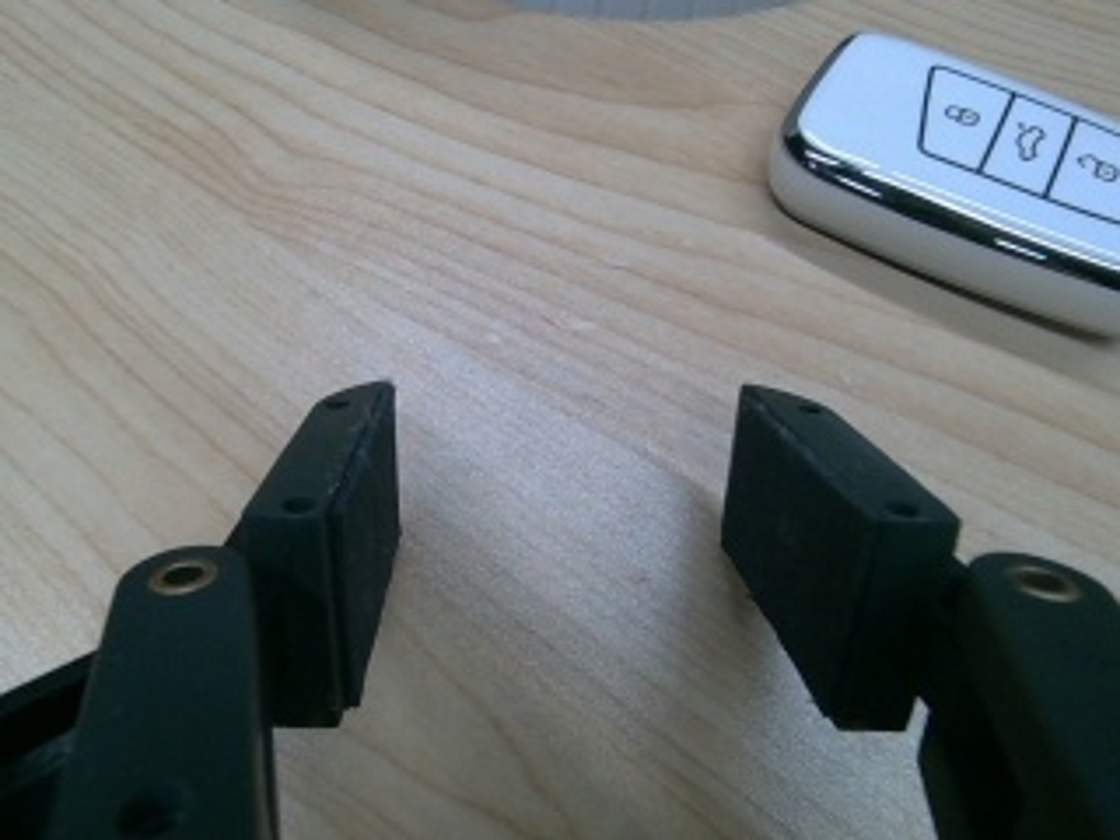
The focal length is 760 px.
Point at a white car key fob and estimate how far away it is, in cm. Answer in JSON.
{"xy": [953, 169], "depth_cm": 12.1}
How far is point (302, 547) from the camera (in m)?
0.067
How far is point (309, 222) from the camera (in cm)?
13.8
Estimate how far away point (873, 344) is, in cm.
12.6
